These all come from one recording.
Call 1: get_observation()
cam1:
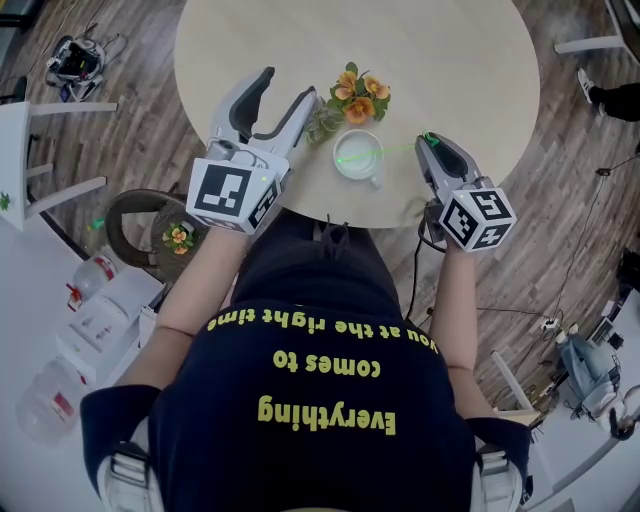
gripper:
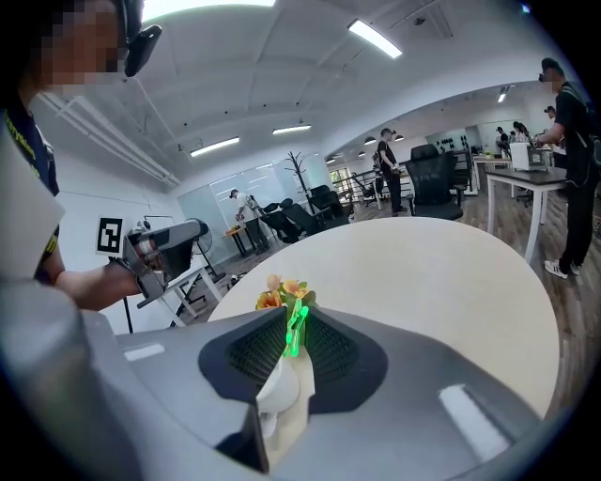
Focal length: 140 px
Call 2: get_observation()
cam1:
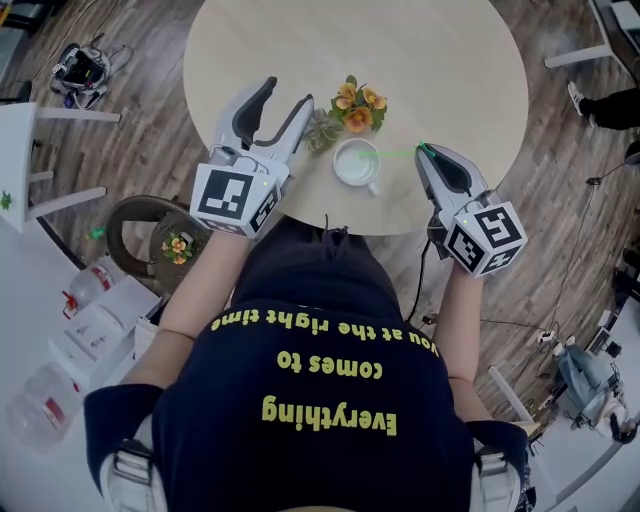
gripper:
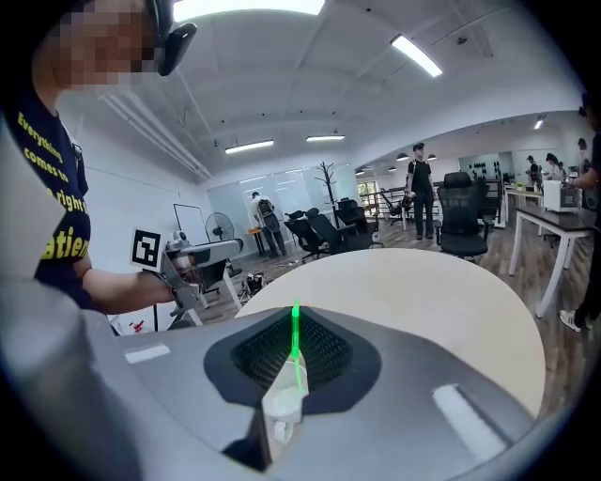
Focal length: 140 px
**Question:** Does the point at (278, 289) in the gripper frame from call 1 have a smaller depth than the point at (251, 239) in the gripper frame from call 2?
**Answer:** Yes

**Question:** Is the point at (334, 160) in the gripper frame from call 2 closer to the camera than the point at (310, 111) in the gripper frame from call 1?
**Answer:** No

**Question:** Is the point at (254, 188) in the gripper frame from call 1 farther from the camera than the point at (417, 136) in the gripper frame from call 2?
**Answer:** Yes

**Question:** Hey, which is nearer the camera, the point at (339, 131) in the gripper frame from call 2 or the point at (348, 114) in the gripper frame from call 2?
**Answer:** The point at (348, 114) in the gripper frame from call 2

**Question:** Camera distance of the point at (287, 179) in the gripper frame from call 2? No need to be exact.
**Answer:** 15 feet

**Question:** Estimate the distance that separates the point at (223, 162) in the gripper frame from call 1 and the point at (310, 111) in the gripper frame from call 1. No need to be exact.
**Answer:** 11 feet

